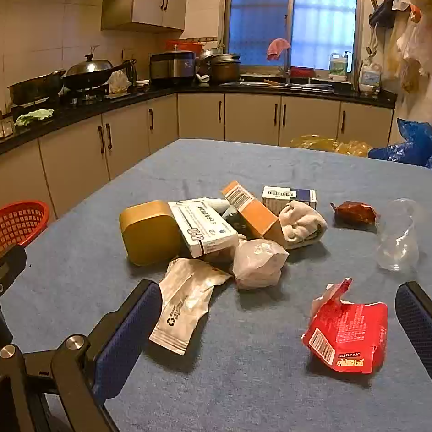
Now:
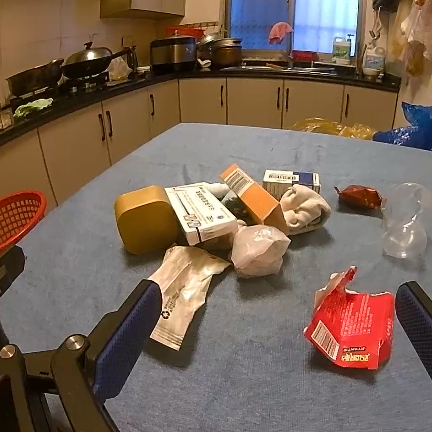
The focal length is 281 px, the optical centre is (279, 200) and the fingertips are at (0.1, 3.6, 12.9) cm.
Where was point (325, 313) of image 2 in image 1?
[321, 321]
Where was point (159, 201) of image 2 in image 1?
[163, 215]
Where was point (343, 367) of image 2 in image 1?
[339, 371]
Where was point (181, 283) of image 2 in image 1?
[185, 293]
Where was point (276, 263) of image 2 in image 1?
[275, 275]
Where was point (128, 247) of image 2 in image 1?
[132, 258]
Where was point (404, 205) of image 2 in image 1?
[397, 220]
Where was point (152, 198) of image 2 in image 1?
[157, 212]
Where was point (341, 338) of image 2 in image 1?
[337, 345]
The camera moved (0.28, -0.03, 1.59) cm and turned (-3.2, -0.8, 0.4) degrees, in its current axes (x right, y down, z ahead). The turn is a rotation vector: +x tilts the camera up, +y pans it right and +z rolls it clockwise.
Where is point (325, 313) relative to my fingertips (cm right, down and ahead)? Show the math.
Match in image 1: (321, 321)
Lens distortion: too large to triangulate
Depth by eye ≈ 20.0 cm
Right of the camera ≈ 3.5 cm
Down from the camera ≈ 8.6 cm
From the fingertips = (right, down, depth) - fingertips = (3.5, 8.6, 20.0) - (0.1, 3.6, 12.9) = (3.4, 5.0, 7.1) cm
If I closed now, would that point be between the fingertips? no
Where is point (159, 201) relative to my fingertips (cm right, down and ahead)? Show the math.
Match in image 1: (163, 215)
Lens distortion: small
Without the rotation = (163, 215) rotated by (3.2, 0.8, -0.4) degrees = (168, 200)
Parallax in x = 168 - 159 = 9 px, too small to triangulate
Depth by eye ≈ 26.3 cm
Right of the camera ≈ -12.0 cm
Down from the camera ≈ 0.2 cm
From the fingertips = (right, down, depth) - fingertips = (-12.0, 0.2, 26.3) - (0.1, 3.6, 12.9) = (-12.1, -3.4, 13.4) cm
If I closed now, would that point be between the fingertips? no
